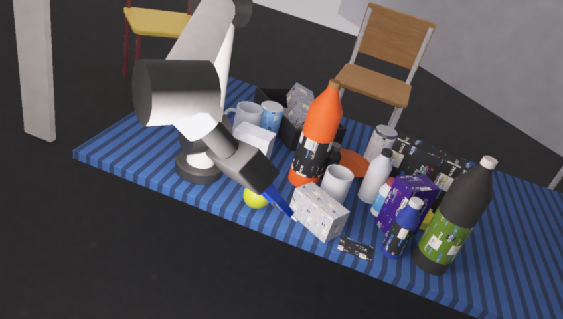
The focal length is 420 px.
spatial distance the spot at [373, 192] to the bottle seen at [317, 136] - 24 cm
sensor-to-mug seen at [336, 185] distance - 110 cm
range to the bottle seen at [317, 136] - 110 cm
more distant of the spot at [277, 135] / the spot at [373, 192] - the spot at [277, 135]
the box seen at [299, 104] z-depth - 140 cm
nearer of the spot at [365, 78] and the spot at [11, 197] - the spot at [11, 197]
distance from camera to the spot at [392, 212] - 108 cm
